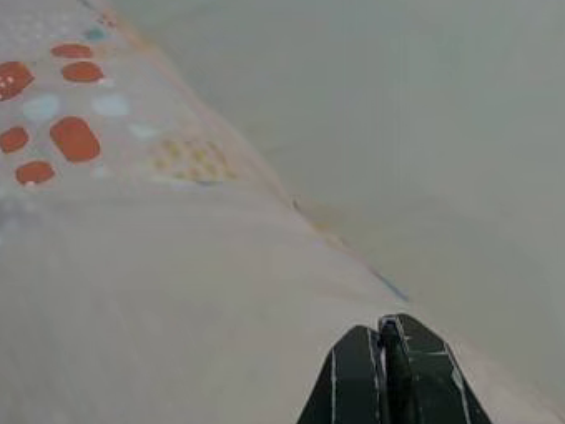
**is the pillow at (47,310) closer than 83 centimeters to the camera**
Yes

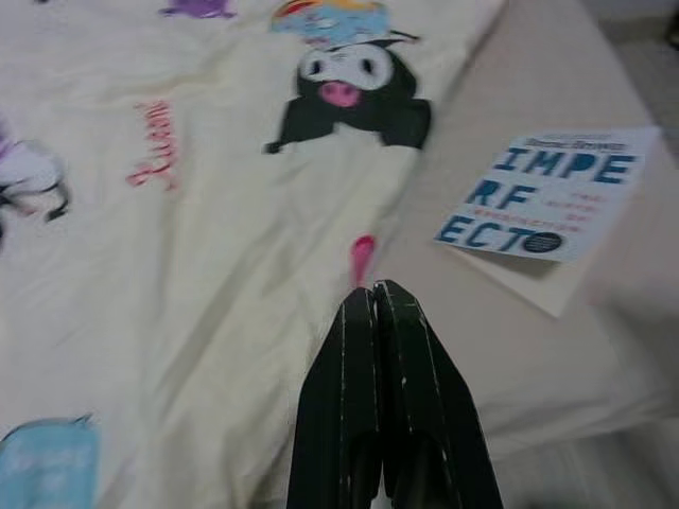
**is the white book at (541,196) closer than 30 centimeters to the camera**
No

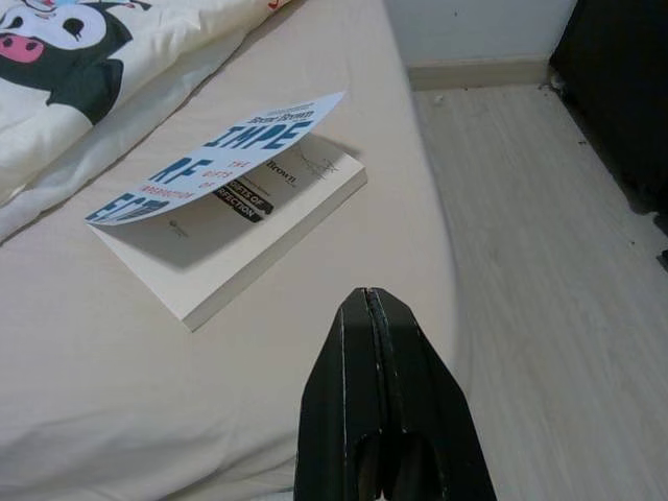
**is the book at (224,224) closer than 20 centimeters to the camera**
No

